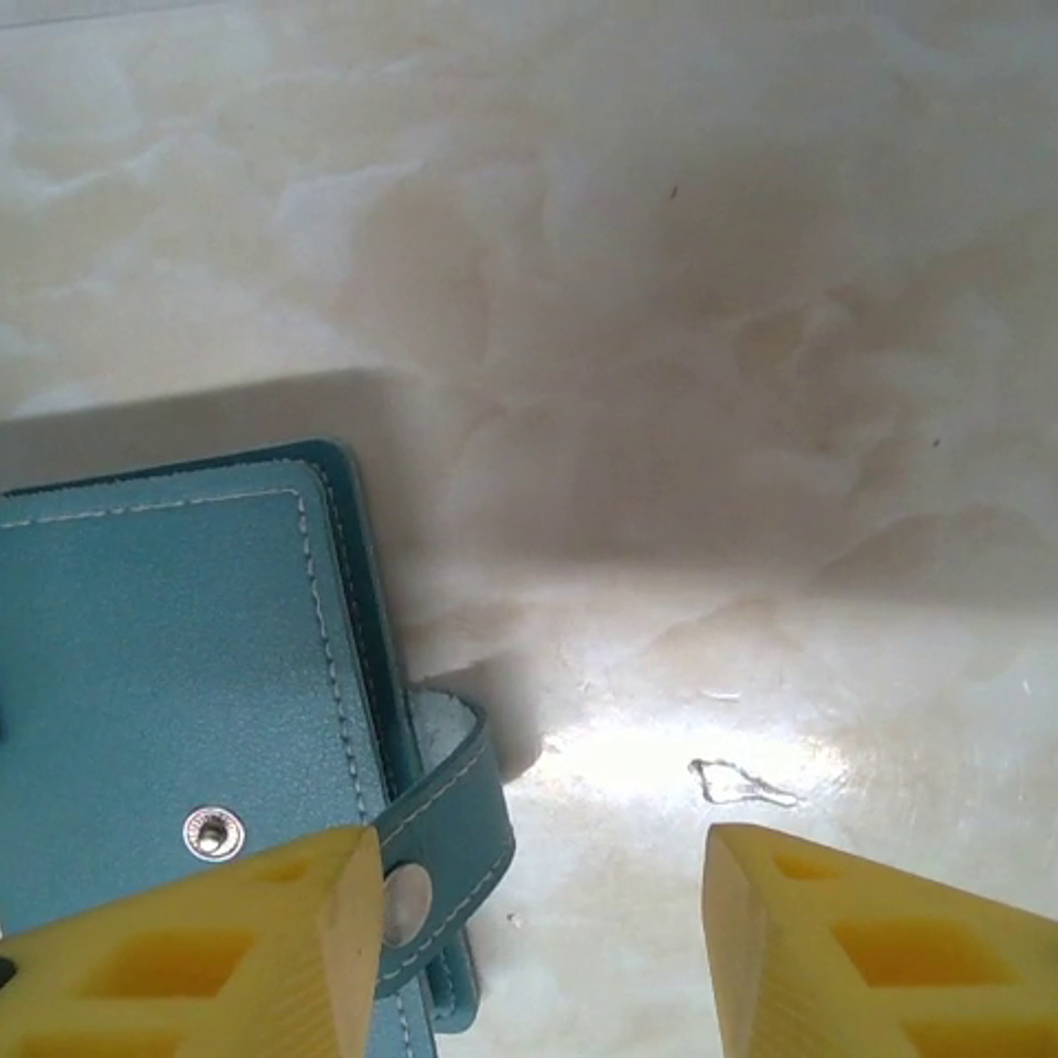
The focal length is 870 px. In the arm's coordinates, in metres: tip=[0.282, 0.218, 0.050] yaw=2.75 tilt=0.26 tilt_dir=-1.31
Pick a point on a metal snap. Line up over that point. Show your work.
Metal snap: at (212, 832)
Where the gripper would land: (585, 700)
Offset right in the picture ≈ -0.054 m
Offset up in the picture ≈ -0.017 m
Picture right, in the arm's axes = (cos(yaw), sin(yaw)) = (cos(2.75), sin(2.75)) = (-0.924, 0.382)
Picture up, in the arm's axes = (-sin(yaw), cos(yaw)) = (-0.382, -0.924)
Move = offset right * picture right + offset up * picture up = -0.054 * (-0.924, 0.382) + (-0.017) * (-0.382, -0.924) = (0.056, -0.005) m
New position = tip + move = (0.282, 0.218) + (0.056, -0.005) = (0.338, 0.213) m
Length of the move = sqrt(0.056^2 + (-0.005)^2) = 0.056 m
Already lined up (within 0.02 m)? 0.056 >= 0.02, so no
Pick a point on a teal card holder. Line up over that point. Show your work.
Teal card holder: at (173, 629)
Where the gripper would land: (585, 700)
Offset right in the picture ≈ -0.056 m
Offset up in the picture ≈ 0.015 m
Picture right, in the arm's axes = (cos(yaw), sin(yaw)) = (cos(2.75), sin(2.75)) = (-0.924, 0.382)
Picture up, in the arm's axes = (-sin(yaw), cos(yaw)) = (-0.382, -0.924)
Move = offset right * picture right + offset up * picture up = -0.056 * (-0.924, 0.382) + 0.015 * (-0.382, -0.924) = (0.046, -0.035) m
New position = tip + move = (0.282, 0.218) + (0.046, -0.035) = (0.328, 0.183) m
Length of the move = sqrt(0.046^2 + (-0.035)^2) = 0.058 m
Already lined up (within 0.02 m)? 0.058 >= 0.02, so no
